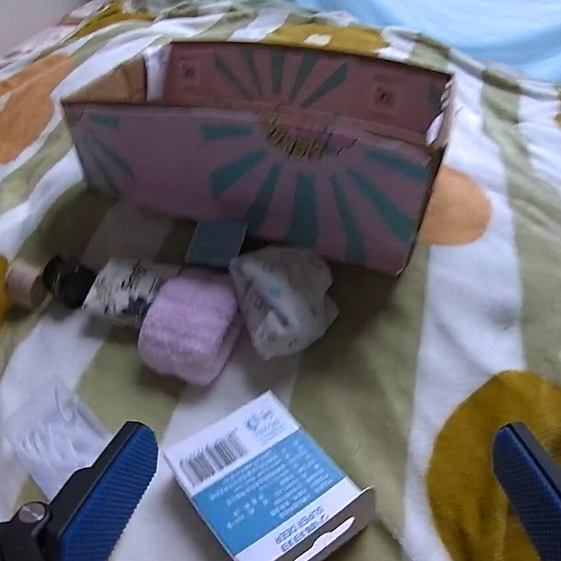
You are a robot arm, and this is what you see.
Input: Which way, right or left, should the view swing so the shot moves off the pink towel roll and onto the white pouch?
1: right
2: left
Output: 1
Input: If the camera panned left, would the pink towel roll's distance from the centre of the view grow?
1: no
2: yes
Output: 1
